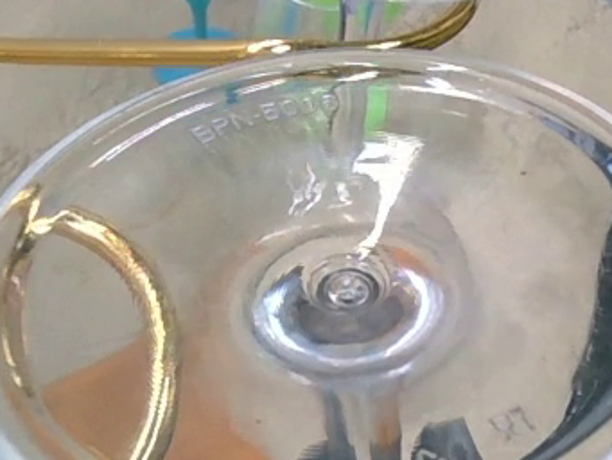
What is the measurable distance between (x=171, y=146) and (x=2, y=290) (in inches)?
1.01

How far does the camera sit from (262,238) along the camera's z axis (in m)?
0.092

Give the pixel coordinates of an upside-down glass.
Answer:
(338, 308)

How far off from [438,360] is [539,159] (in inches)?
1.12

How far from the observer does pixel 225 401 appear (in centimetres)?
7.5

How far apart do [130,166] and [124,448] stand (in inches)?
1.37

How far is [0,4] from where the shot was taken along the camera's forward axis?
63.3 cm

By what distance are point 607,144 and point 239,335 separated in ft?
0.149

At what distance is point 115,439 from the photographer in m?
0.069

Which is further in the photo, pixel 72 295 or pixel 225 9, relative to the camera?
pixel 225 9

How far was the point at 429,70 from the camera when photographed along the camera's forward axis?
3.81 inches

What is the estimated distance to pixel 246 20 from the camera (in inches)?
25.20

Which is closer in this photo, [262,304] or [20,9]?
[262,304]

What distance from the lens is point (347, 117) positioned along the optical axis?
98 mm

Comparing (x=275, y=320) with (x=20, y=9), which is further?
(x=20, y=9)

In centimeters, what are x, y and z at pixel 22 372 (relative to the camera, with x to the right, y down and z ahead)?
(-2.4, 1.3, 7.1)

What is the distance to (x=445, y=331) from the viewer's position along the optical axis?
0.265 feet

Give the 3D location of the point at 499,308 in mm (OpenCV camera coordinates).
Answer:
(21, 8, 81)
